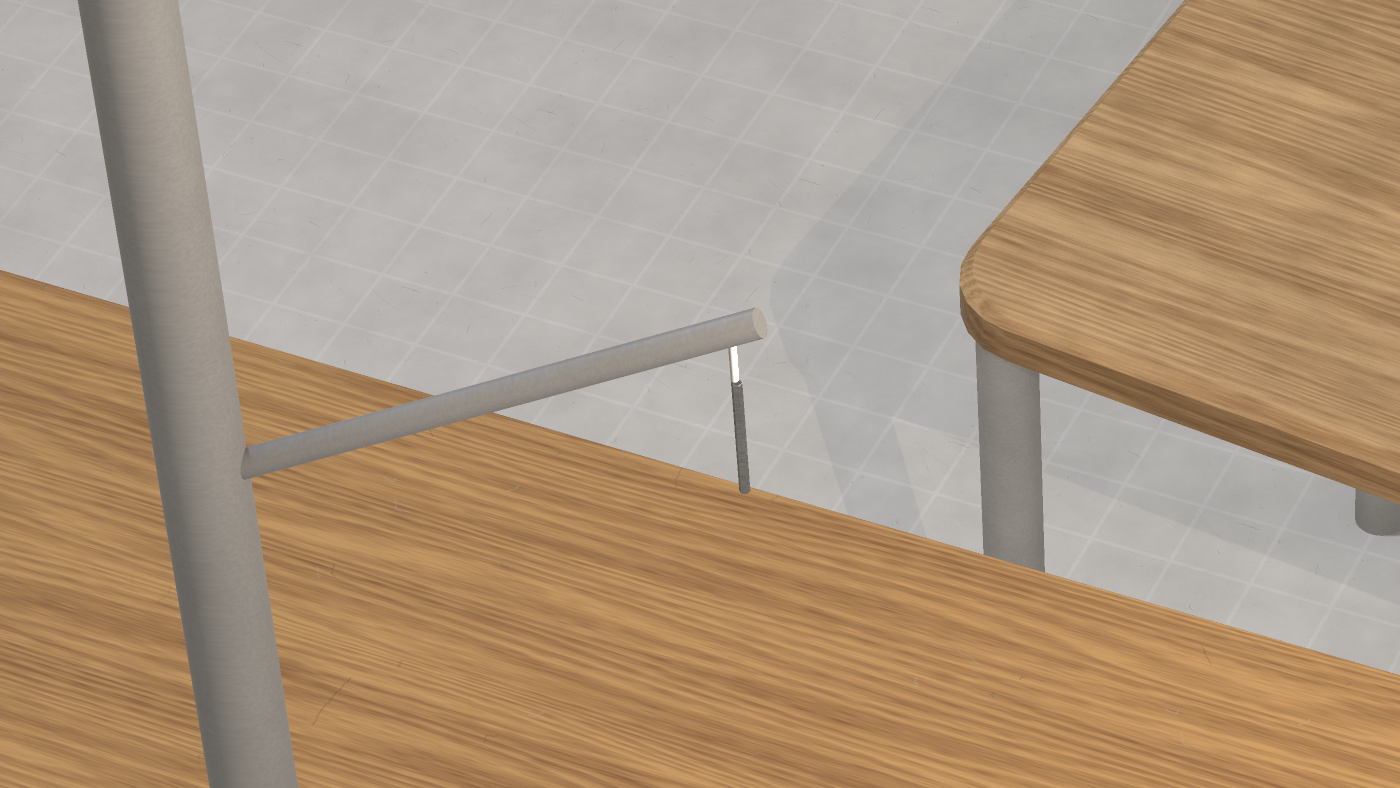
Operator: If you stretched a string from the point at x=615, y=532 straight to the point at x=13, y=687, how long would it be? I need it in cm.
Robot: That's roughly 22 centimeters.
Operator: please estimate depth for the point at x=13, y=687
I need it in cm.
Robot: Maybe 200 centimeters.
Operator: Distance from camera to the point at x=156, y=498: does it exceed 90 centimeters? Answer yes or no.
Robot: yes
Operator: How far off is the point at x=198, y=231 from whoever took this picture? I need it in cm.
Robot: Maybe 158 centimeters.
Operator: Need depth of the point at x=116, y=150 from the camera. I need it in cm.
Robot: Looks like 156 centimeters.
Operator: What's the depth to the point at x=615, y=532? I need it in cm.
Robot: It's roughly 204 centimeters from the lens.
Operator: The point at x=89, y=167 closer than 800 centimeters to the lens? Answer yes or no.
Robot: yes
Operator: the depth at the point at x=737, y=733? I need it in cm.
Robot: 197 centimeters.
